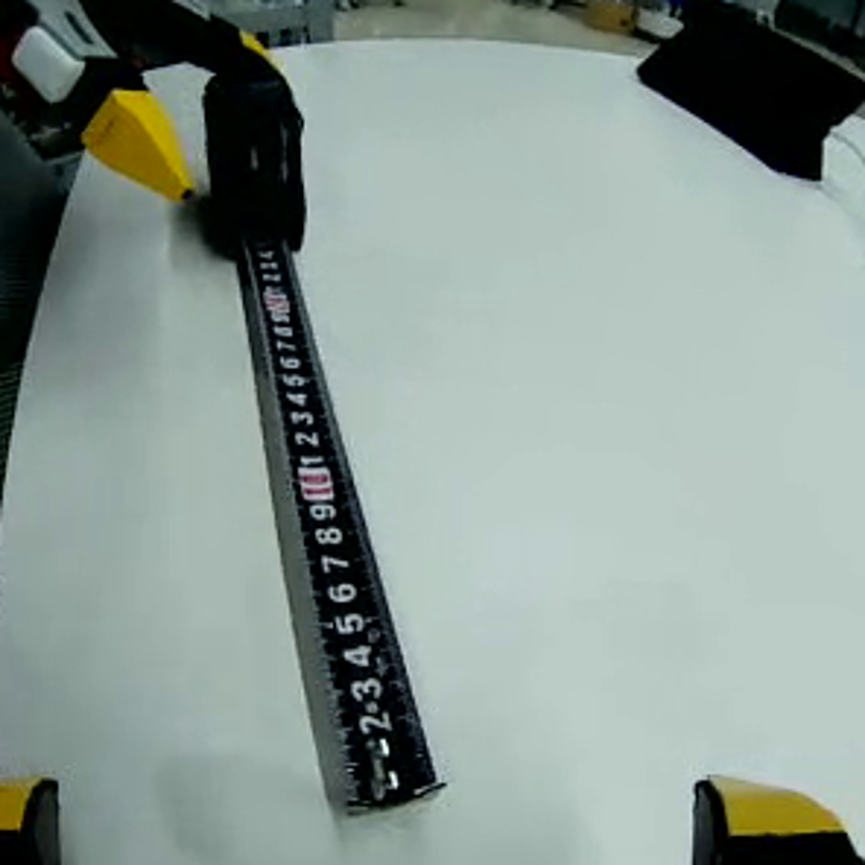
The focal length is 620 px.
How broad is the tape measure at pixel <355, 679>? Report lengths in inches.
1.0
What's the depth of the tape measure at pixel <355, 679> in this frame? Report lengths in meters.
0.165
